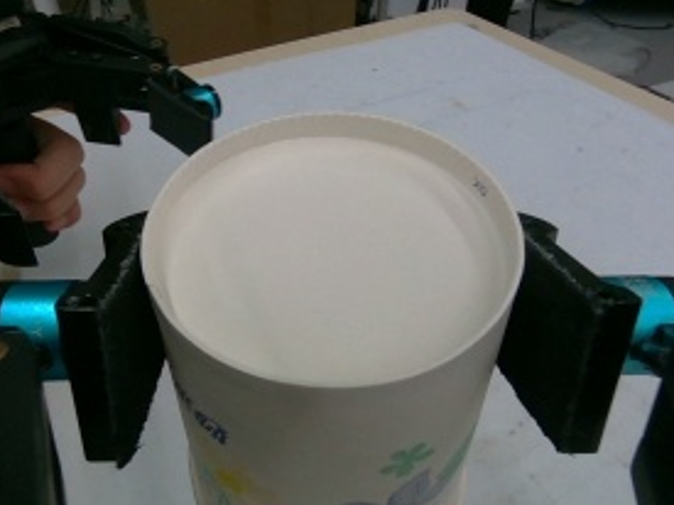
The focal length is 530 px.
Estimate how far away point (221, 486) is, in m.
0.096
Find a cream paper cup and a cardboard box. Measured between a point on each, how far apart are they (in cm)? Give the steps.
Cream paper cup: pixel (334, 239), depth ≈ 8.6 cm
Cardboard box: pixel (214, 18), depth ≈ 179.2 cm
Difference across the image ≈ 89.5 cm
Depth difference = 179.2 − 8.6 = 170.6 cm
Straight-line distance = √(difference across the image² + depth difference²) = √(89.5² + 170.6²) = 192.7 cm
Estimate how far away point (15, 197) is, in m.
0.256
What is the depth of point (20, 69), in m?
0.216
